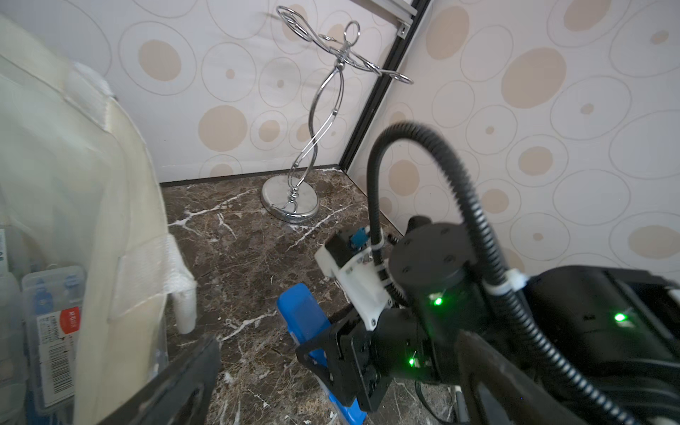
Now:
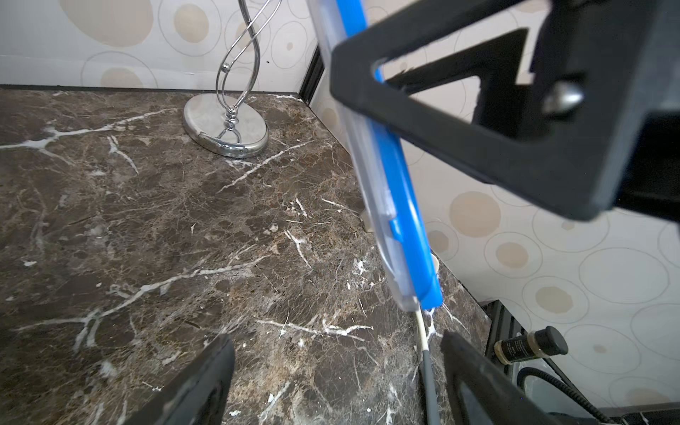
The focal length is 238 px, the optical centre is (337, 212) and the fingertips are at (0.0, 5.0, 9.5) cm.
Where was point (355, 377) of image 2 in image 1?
[396, 408]
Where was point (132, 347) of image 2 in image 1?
[240, 364]
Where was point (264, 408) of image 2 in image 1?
[327, 422]
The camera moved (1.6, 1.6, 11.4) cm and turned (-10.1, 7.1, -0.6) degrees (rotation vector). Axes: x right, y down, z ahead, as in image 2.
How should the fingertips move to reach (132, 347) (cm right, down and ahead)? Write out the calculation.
Match in image 1: (240, 364)
Lens distortion: small
Without the rotation = (240, 364) rotated by (10.1, -7.1, 0.6) degrees = (213, 316)
Parallax in x = 213 - 132 = 81 px
Pixels from centre = 213 - 337 = -124 px
Depth = (focal length * move right - pixels from centre * move ahead) / parallax = (238 * 1.6 - (-124) * 11.4) / 81 = (380.8 - (-1413.6)) / 81 = 1794.4 / 81 = 22.2 cm
Right of the camera ≈ -19.2 cm
Down from the camera ≈ 11.9 cm
Offset = (right, down, depth) - fingertips = (-19.2, 11.9, 22.2) - (0.0, 5.0, 9.5) = (-19.2, 6.9, 12.7) cm
Between the fingers? no
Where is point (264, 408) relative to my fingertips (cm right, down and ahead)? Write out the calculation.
Match in image 1: (327, 422)
Lens distortion: small, but non-square pixels can throw off triangulation
Estimated depth ≈ 24.4 cm
Right of the camera ≈ -7.4 cm
Down from the camera ≈ 18.9 cm
Offset = (right, down, depth) - fingertips = (-7.4, 18.9, 24.4) - (0.0, 5.0, 9.5) = (-7.4, 13.9, 14.9) cm
Between the fingers? no
